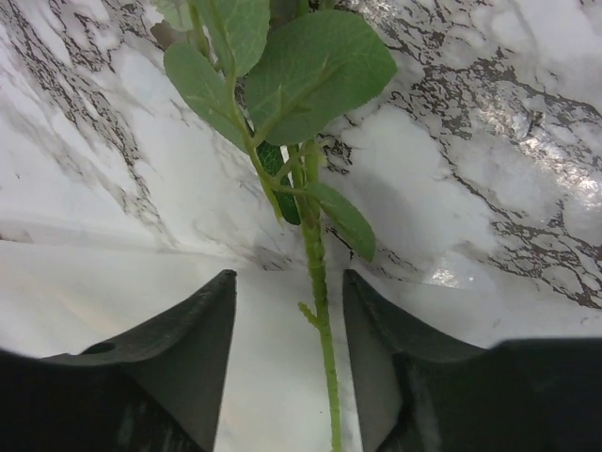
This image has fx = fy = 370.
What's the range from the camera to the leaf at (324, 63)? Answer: Looks like 3.5 inches.
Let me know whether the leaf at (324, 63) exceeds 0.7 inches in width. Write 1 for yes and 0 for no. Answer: 1
